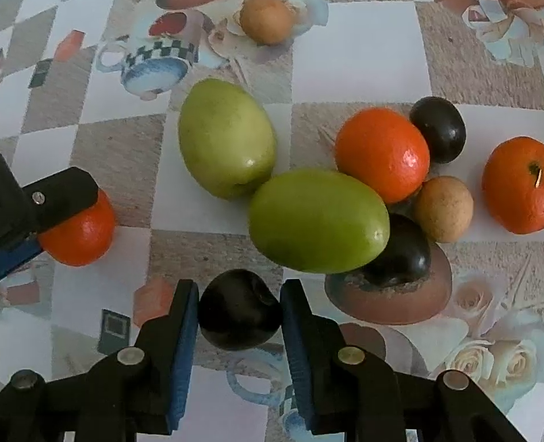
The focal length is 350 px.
The distance from the camera to pixel (163, 192) comes out to 16 cm.
The camera sees pixel (150, 138) at a depth of 17 cm.
The distance between the lens and pixel (37, 38) is 22 cm.
Going straight from pixel (79, 190) to pixel (150, 138) covers 6 cm.
The image puts pixel (79, 190) at a depth of 13 cm.
In this image, the depth of pixel (435, 164) is roughly 13 cm.
From the viewpoint of this photo, pixel (247, 7) is 14 cm away.
